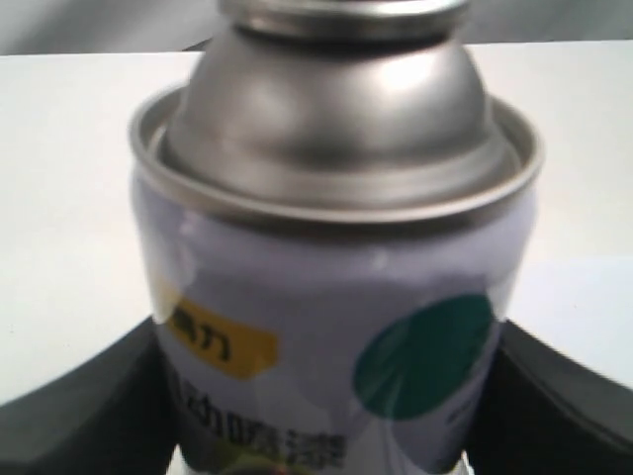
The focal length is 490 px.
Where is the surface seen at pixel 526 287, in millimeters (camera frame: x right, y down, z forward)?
(97, 33, 224)

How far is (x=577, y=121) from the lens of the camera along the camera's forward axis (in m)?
0.369

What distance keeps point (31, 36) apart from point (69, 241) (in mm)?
454

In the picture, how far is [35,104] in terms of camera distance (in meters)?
0.350

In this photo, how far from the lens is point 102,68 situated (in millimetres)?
401

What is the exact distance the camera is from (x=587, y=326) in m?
0.209

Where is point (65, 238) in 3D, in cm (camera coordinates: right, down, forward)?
(-12.4, 1.2, 24.5)

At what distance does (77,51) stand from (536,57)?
52.1cm

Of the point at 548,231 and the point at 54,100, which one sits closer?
the point at 548,231

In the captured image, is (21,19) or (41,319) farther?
(21,19)

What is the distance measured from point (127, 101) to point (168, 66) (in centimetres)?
6.6

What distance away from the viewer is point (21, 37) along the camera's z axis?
22.65 inches

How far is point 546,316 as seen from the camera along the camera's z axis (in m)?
0.211

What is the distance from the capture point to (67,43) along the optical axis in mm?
593

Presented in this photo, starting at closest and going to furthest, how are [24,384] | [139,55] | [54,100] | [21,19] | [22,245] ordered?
[24,384] → [22,245] → [54,100] → [139,55] → [21,19]

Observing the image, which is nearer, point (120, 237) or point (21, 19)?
point (120, 237)

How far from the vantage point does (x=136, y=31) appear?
0.604m

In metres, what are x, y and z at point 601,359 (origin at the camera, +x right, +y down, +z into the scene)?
(0.114, 0.057, 0.195)

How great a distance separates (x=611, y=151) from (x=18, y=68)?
0.451 metres

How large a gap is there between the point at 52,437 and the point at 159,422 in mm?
30

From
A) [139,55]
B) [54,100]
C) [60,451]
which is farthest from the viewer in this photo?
[139,55]

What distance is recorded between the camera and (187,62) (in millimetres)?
416

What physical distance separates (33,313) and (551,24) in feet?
2.512
